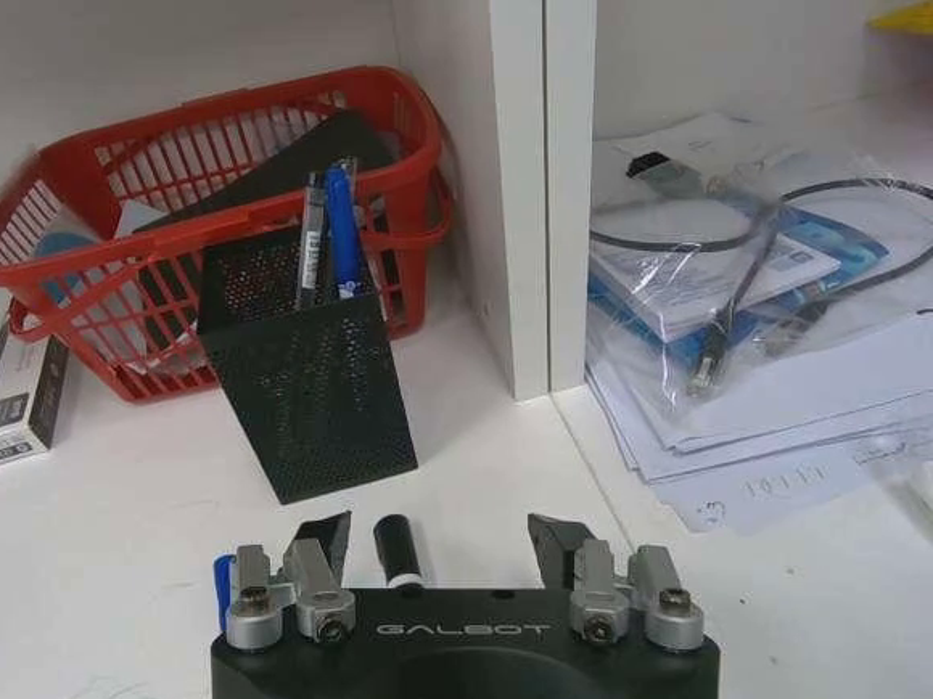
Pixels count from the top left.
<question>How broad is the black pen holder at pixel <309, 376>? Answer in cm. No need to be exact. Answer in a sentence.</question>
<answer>Width-wise, the black pen holder at pixel <309, 376> comes in at 7 cm.</answer>
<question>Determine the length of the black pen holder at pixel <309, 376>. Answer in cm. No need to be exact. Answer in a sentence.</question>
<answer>At full length, the black pen holder at pixel <309, 376> measures close to 13 cm.</answer>
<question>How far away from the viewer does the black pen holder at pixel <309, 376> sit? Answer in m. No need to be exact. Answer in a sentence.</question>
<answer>From where the picture was taken, the black pen holder at pixel <309, 376> is about 0.26 m away.</answer>
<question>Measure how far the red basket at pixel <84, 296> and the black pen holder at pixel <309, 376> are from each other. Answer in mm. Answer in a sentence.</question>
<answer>The estimated distance from the black pen holder at pixel <309, 376> to the red basket at pixel <84, 296> is 127 mm.</answer>
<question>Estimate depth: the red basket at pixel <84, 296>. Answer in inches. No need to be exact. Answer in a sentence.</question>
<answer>The range from the camera to the red basket at pixel <84, 296> is 12 in.</answer>
